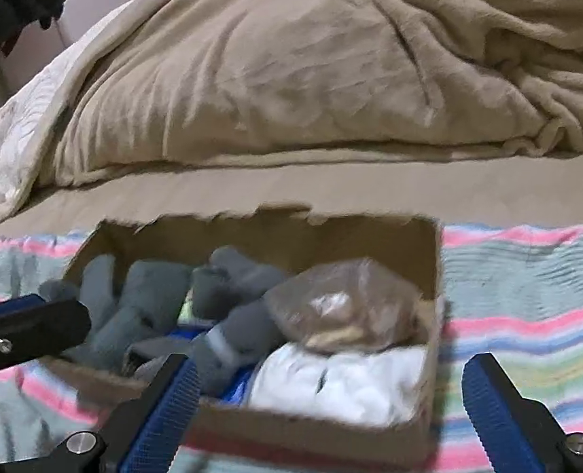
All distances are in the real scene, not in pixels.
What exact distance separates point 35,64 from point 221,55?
5.400ft

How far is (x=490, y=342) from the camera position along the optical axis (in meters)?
0.215

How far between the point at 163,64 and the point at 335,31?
0.776 feet

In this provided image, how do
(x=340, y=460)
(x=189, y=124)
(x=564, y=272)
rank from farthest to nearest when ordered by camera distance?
(x=189, y=124), (x=564, y=272), (x=340, y=460)

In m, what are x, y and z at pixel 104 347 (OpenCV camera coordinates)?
(-0.120, 0.069, 0.242)

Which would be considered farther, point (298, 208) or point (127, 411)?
point (298, 208)

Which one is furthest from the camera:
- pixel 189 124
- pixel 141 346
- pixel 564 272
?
pixel 189 124

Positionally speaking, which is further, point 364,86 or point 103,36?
point 103,36

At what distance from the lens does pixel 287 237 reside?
0.259 meters

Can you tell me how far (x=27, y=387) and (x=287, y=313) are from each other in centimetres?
23.1

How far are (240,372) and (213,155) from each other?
34.1 cm

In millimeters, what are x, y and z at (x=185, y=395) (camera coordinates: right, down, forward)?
(-30, 44, 108)

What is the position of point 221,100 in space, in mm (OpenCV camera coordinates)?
(-82, -155, 460)

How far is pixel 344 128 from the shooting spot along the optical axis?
0.434 meters

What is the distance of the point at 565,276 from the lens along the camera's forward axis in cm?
24.4

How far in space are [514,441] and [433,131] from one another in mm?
369

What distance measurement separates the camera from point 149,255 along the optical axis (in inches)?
12.28

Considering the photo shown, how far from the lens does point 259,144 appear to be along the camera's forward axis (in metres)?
0.481

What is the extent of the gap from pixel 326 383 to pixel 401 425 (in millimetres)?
61

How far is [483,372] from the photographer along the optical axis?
0.323ft

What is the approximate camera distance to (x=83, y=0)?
6.172 ft

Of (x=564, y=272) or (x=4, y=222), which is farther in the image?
(x=4, y=222)

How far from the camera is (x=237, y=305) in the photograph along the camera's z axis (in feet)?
0.757
